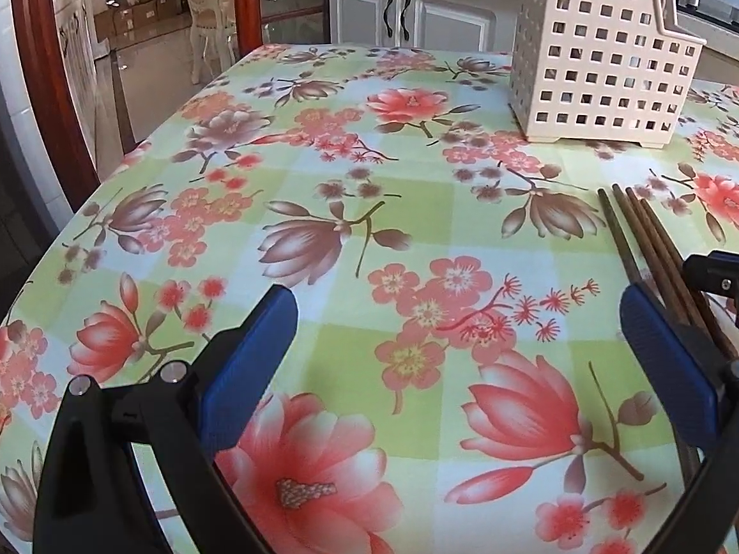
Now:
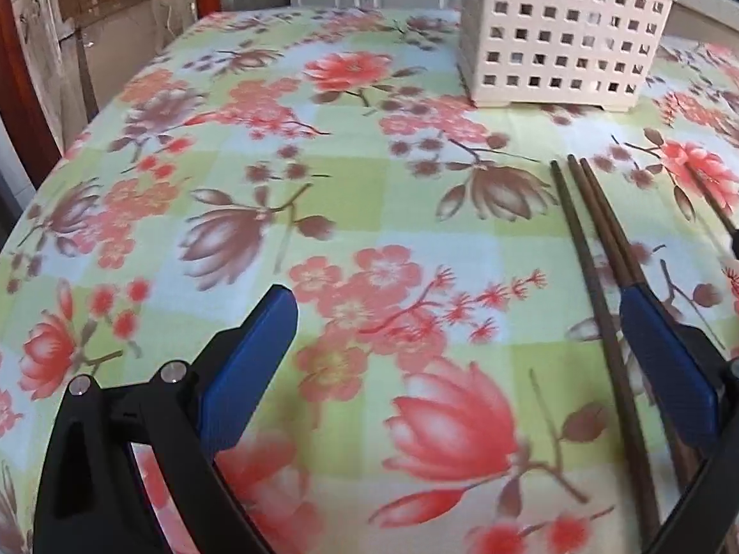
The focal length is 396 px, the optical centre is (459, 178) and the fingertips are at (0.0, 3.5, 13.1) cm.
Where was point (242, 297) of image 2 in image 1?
[321, 297]
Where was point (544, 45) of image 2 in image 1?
[591, 86]
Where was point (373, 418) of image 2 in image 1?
[450, 403]
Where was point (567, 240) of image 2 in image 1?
[616, 256]
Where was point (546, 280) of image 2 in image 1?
[599, 289]
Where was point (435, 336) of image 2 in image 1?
[505, 333]
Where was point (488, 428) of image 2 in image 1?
[553, 412]
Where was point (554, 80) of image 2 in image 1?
[598, 118]
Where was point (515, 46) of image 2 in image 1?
[565, 87]
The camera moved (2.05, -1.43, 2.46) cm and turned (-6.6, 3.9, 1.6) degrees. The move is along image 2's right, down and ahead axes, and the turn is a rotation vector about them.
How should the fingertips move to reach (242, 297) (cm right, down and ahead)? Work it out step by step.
In image 1: (321, 297)
Lens distortion: too large to triangulate
Depth by eye ≈ 15.0 cm
Right of the camera ≈ -9.6 cm
Down from the camera ≈ 5.3 cm
From the fingertips = (right, down, depth) - fingertips = (-9.6, 5.3, 15.0) - (0.0, 3.5, 13.1) = (-9.6, 1.8, 1.9) cm
Between the fingers? no
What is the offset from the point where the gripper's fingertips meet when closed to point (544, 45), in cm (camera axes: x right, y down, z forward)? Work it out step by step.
In image 1: (591, 86)
Lens distortion: too large to triangulate
Depth by eye ≈ 25.4 cm
Right of the camera ≈ 5.8 cm
Down from the camera ≈ -9.0 cm
From the fingertips = (right, down, depth) - fingertips = (5.8, -9.0, 25.4) - (0.0, 3.5, 13.1) = (5.8, -12.5, 12.3) cm
Between the fingers? no
